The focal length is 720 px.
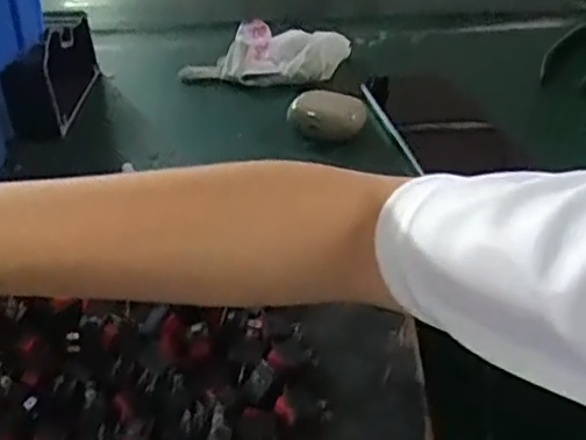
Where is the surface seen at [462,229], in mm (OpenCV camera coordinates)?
(65, 4, 277)

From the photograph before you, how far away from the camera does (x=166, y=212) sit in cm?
27.2

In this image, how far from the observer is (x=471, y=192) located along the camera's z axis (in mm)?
296

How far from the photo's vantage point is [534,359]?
0.298 m

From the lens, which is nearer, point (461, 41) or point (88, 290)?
point (88, 290)

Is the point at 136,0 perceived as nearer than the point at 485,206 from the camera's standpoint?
No

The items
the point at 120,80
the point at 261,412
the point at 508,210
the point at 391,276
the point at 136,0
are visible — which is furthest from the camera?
the point at 136,0

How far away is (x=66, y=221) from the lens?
9.81 inches

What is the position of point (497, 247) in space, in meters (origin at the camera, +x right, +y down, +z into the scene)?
(0.075, 0.010, 0.262)

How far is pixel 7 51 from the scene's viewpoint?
444mm

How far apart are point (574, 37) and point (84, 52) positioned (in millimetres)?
433

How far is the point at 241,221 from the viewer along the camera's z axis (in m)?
0.289

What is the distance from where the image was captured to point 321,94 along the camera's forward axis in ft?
1.798

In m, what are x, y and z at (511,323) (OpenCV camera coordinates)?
(0.086, 0.041, 0.283)

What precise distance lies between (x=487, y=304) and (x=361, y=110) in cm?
29.0

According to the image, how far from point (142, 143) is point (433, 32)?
1.002ft

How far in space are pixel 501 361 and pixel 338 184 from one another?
0.339 feet

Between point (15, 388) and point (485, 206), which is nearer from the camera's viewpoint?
point (485, 206)

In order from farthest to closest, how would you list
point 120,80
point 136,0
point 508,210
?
point 136,0 > point 120,80 > point 508,210

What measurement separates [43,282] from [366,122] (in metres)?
0.330

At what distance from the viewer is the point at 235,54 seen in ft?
2.023

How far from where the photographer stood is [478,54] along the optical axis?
704 millimetres

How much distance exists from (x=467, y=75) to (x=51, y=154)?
41.4 centimetres
